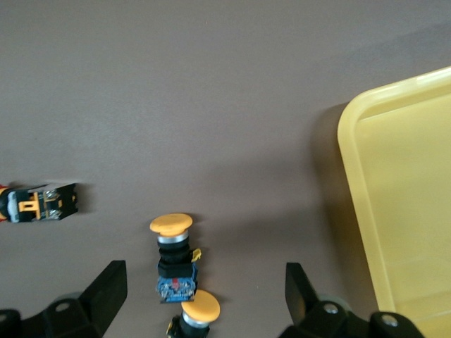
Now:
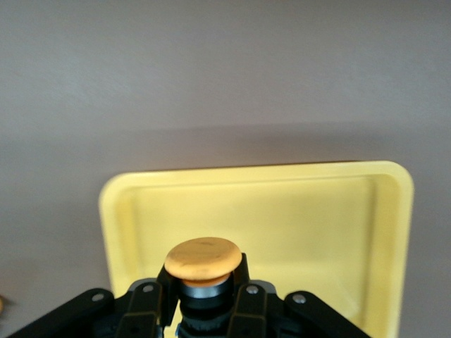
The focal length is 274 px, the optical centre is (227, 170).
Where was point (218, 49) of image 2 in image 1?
out of view
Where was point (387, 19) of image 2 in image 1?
out of view
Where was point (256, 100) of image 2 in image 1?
out of view
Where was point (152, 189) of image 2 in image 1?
[372, 119]
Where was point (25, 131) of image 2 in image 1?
[222, 84]
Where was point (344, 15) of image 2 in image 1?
out of view
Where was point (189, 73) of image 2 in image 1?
out of view
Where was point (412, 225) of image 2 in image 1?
out of view
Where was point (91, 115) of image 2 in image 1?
[292, 48]
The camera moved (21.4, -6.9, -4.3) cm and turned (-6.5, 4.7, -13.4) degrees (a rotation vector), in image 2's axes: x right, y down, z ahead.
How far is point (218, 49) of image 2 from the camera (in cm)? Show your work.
Same point in image 1: out of view, so can't triangulate
Depth ≈ 28.0 cm
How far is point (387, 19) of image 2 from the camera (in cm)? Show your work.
Same point in image 1: out of view, so can't triangulate
Depth ≈ 27.9 cm
